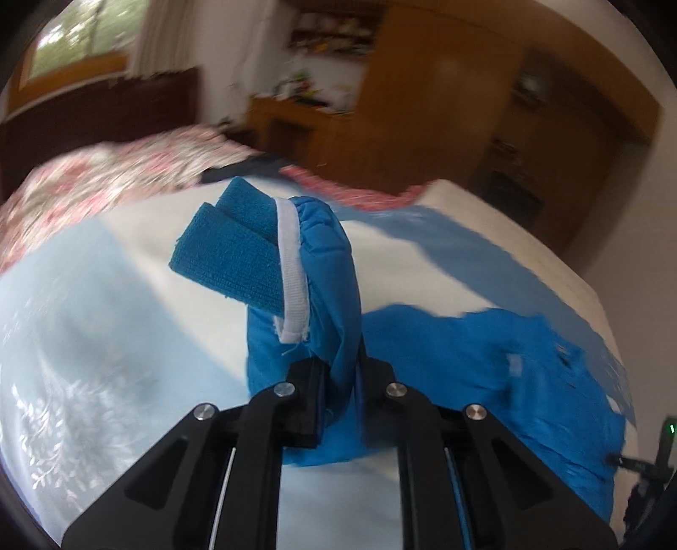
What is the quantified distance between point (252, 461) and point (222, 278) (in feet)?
0.194

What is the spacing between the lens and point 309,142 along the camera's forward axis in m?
2.118

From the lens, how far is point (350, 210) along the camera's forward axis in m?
0.516

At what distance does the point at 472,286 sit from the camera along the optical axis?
0.439 metres

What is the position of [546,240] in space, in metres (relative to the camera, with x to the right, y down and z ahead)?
(2.028, -0.371, 1.953)

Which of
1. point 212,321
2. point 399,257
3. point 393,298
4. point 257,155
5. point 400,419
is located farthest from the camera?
point 257,155

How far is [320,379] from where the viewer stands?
85 millimetres

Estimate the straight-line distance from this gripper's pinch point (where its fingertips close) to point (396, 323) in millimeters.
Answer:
169

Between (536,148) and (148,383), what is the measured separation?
8.848ft

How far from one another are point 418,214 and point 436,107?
1.524 metres

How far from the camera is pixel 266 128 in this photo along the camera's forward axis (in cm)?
220.1

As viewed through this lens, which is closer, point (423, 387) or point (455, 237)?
point (423, 387)

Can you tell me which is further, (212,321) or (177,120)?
(177,120)

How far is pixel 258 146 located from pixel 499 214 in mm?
2336

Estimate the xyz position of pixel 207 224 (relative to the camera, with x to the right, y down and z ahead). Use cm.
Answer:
(-4.8, -1.9, 8.4)

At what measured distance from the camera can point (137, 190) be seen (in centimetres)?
95.2

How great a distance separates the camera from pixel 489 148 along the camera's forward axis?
1.604 m

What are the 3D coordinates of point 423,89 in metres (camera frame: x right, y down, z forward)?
(0.611, -1.385, 1.477)

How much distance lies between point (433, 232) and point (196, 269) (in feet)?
1.762

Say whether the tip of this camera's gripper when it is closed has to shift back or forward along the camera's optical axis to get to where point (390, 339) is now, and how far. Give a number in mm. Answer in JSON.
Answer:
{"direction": "forward", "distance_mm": 139}

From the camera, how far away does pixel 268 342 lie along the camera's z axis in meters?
0.111

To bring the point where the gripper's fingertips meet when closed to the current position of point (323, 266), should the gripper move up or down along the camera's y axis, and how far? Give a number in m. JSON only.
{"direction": "up", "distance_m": 0.039}

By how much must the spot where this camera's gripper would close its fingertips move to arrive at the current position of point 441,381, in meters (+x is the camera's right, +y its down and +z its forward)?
(0.107, 0.075, 0.113)

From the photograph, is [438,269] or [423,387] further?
[438,269]

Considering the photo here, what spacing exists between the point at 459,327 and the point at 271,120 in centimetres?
256.6

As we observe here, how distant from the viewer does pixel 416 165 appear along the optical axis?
71.99 inches

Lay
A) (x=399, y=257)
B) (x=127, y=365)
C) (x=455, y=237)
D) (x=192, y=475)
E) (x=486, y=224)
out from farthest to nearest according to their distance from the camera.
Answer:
1. (x=486, y=224)
2. (x=455, y=237)
3. (x=399, y=257)
4. (x=127, y=365)
5. (x=192, y=475)
